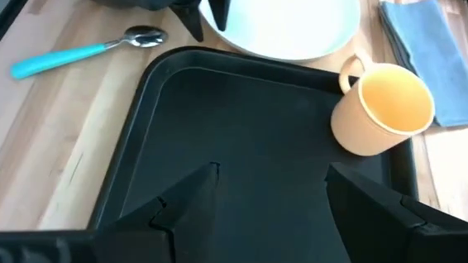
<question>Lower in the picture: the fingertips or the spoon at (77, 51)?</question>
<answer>The fingertips</answer>
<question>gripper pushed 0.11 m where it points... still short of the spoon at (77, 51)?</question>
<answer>Yes</answer>
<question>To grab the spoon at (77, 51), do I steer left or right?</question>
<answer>Left</answer>
